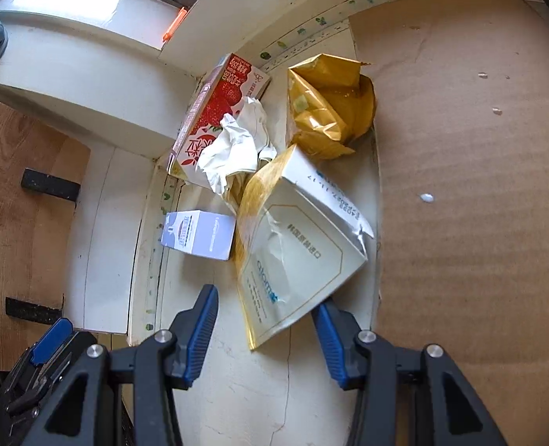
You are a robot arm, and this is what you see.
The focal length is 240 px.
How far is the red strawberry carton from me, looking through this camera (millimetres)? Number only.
206

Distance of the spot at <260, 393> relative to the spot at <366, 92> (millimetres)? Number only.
197

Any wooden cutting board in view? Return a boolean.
False

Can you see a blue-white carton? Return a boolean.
True

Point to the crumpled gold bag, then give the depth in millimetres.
<330, 105>, 105 mm

